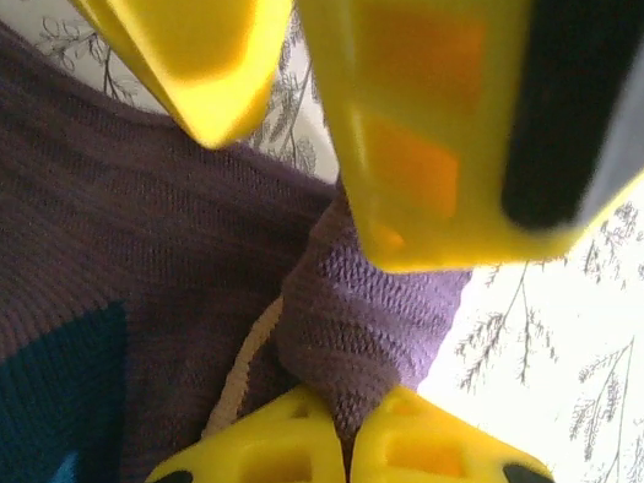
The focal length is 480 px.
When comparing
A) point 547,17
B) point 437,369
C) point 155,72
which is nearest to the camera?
point 547,17

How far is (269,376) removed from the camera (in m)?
0.10

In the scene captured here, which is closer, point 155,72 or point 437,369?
point 155,72

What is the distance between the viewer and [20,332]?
0.10 metres

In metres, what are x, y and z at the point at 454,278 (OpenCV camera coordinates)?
(0.028, 0.008, 0.101)

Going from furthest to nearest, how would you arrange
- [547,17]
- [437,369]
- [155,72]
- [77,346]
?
[437,369], [77,346], [155,72], [547,17]

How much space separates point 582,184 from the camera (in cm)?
2.9

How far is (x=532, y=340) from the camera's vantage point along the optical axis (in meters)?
0.13

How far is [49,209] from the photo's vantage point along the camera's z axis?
0.11 meters

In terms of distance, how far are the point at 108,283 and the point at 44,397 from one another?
0.03 meters

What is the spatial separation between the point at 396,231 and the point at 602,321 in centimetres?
11.7

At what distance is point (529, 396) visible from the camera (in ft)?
0.42

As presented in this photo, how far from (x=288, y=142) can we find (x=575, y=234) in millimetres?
108

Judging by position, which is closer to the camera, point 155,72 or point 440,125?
point 440,125

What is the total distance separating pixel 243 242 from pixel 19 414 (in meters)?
0.06

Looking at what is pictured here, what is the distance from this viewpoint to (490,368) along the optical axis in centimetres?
12.8

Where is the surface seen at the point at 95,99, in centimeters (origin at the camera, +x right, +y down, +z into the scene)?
(-5.6, -3.5, 12.0)

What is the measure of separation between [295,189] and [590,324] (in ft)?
0.31

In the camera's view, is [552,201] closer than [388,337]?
Yes

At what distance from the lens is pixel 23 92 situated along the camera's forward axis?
0.12 metres

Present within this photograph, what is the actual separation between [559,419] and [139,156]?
130 mm

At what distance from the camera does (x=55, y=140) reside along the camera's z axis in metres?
0.12

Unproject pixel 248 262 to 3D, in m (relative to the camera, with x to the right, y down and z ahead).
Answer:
(-0.018, 0.005, 0.116)
